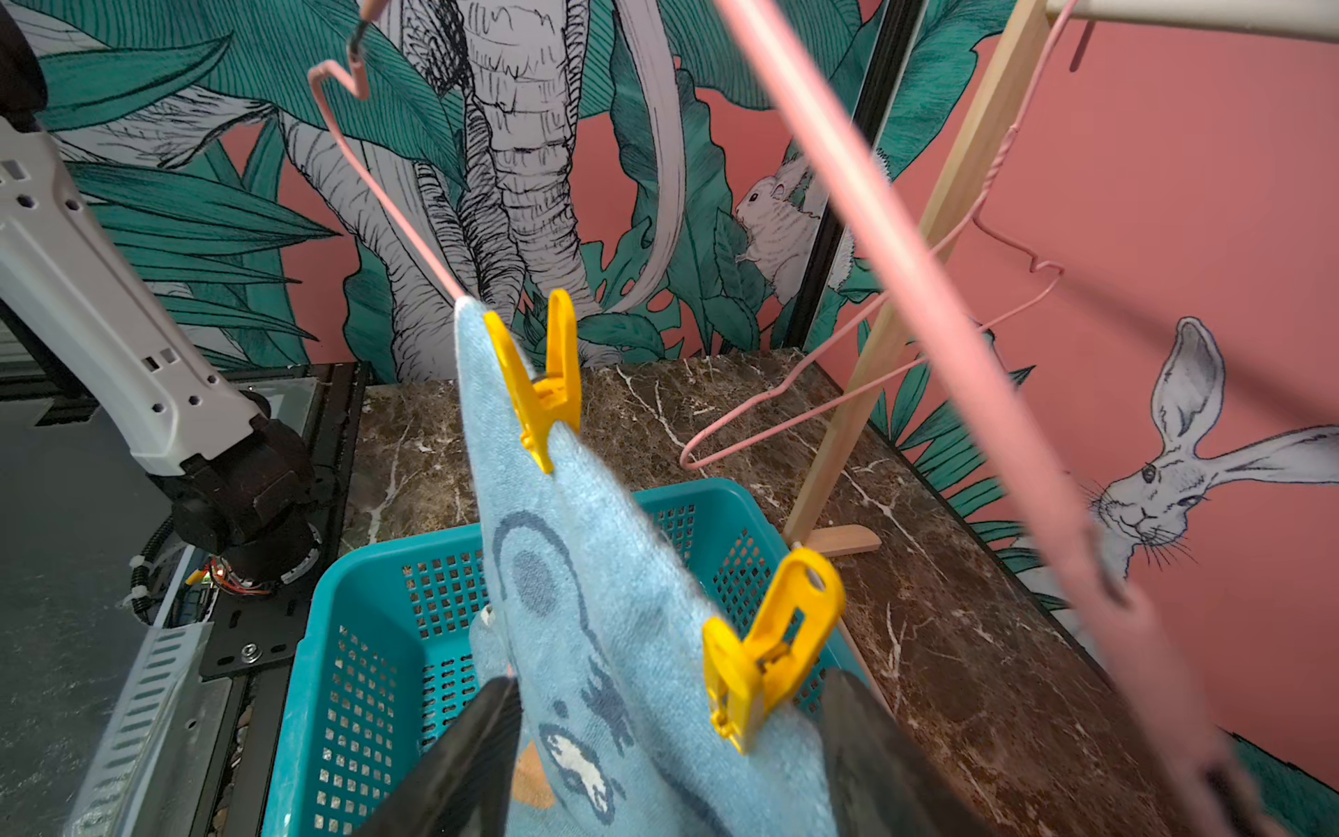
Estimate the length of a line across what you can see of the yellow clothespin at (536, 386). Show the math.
True size ≈ 2.2 cm
Edges: (511, 394), (579, 374)
Size in the image = √((579 − 511)² + (394 − 374)²) = 71 px
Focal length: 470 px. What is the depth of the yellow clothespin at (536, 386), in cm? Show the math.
Depth = focal length × true size ÷ size in the image = 470 × 2.2 ÷ 71 = 14.6 cm
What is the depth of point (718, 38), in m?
0.572
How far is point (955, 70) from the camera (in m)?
0.583
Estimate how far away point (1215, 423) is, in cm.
41.2
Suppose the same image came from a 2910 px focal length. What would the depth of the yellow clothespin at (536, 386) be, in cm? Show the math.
Depth = focal length × true size ÷ size in the image = 2910 × 2.2 ÷ 71 = 90.2 cm
